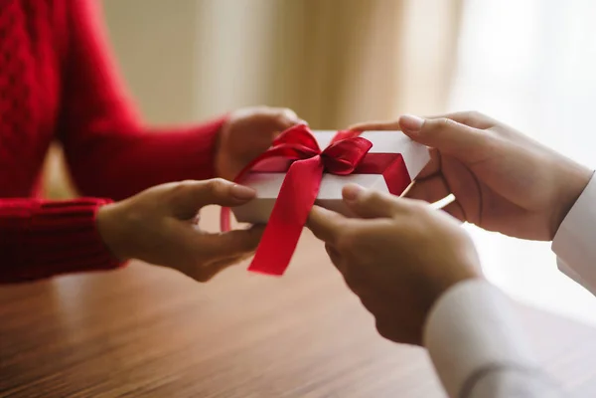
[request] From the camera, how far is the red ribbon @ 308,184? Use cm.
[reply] 75.1 cm from the camera.
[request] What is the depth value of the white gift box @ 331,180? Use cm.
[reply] The depth is 76.2 cm.
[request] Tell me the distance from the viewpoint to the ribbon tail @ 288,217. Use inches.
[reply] The ribbon tail @ 288,217 sits about 29.3 in away.
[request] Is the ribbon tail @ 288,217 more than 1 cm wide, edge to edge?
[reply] Yes
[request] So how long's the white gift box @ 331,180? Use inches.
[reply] 6.2 in or so.
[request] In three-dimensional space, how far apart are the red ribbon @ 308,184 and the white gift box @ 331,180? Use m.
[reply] It comes to 0.021 m.
